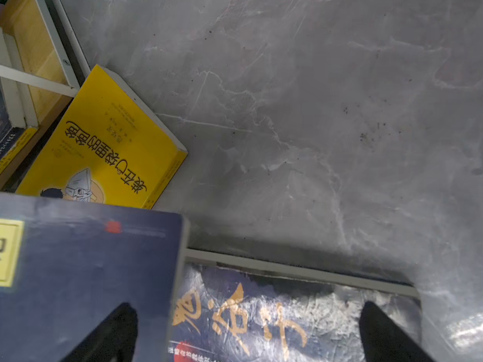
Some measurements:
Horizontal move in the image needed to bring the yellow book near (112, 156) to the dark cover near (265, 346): right.
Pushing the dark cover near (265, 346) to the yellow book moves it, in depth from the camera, farther
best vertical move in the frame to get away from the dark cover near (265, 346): up
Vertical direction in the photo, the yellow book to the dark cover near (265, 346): down.
